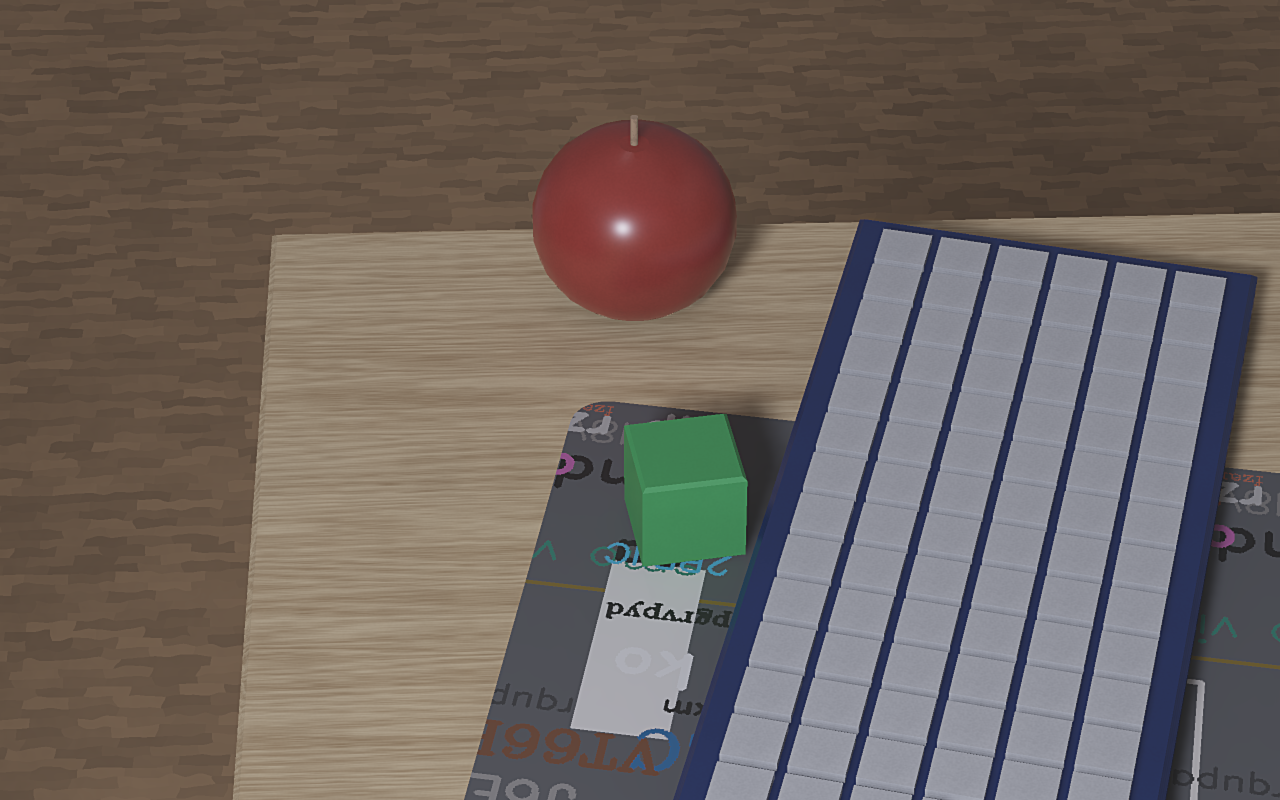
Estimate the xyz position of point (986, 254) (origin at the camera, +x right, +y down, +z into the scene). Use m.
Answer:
(0.111, -0.047, 1.150)

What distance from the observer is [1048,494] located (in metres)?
1.061

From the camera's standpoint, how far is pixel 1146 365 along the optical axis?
1.107 m

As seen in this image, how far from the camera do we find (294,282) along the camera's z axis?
116.7 centimetres

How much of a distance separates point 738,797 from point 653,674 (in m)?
0.071

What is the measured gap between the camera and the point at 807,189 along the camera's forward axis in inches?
102.39

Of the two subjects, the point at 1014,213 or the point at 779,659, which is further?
the point at 1014,213

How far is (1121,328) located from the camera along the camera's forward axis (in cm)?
112.1

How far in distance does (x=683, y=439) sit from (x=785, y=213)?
5.021 ft

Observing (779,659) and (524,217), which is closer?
(779,659)

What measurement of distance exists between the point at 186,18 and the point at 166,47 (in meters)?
0.041

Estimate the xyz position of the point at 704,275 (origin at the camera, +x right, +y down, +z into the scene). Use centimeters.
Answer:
(2.0, -3.9, 112.7)

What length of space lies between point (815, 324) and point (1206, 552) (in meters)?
0.165

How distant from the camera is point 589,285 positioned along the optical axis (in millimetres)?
1123

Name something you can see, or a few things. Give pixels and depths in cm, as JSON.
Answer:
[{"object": "cube", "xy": [685, 490], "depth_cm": 104.3}]

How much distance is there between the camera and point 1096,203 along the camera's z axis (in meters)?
2.588

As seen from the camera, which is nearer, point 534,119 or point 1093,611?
point 1093,611

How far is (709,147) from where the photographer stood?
2641mm
